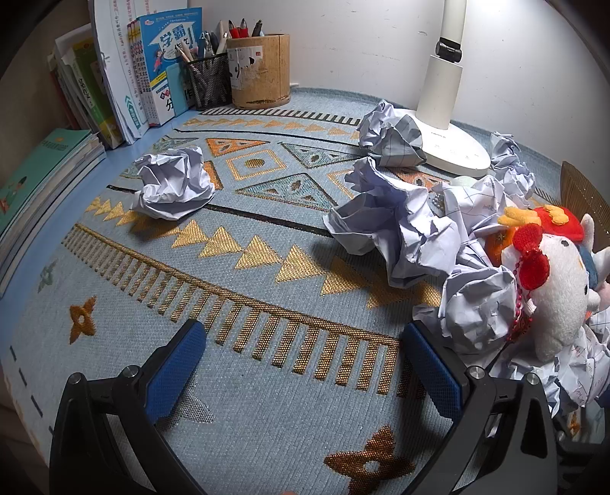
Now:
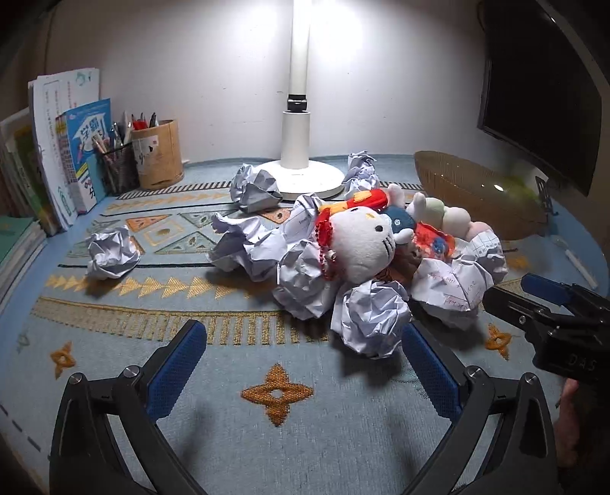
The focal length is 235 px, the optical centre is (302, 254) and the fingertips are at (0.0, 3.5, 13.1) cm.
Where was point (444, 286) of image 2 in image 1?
[583, 371]
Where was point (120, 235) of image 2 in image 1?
[188, 161]
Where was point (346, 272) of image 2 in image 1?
[535, 340]
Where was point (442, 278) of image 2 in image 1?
[585, 361]
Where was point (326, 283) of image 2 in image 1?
[502, 344]
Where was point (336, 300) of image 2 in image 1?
[496, 365]
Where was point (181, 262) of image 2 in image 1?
[275, 216]
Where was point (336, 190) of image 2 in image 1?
[481, 172]
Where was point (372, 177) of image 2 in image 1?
[531, 176]
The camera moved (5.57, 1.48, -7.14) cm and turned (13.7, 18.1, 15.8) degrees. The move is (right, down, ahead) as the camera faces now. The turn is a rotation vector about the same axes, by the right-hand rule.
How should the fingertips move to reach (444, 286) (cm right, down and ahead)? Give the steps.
Match in image 1: (583, 371)
Lens distortion: too large to triangulate
Depth by eye ≈ 15.1 cm
Right of the camera ≈ 10.6 cm
Down from the camera ≈ 2.4 cm
Offset = (right, down, depth) - fingertips = (10.6, 2.4, 15.1) - (0.0, 3.5, 13.1) = (10.6, -1.1, 2.0) cm
Would closing now pinch that exact spot? no
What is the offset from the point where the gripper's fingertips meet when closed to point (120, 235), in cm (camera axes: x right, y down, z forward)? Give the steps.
Match in image 1: (188, 161)
Lens distortion: too large to triangulate
Depth by eye ≈ 18.5 cm
Right of the camera ≈ -18.4 cm
Down from the camera ≈ -2.0 cm
Offset = (right, down, depth) - fingertips = (-18.4, -2.0, 18.5) - (0.0, 3.5, 13.1) = (-18.4, -5.5, 5.4) cm
Would closing now pinch that exact spot? no
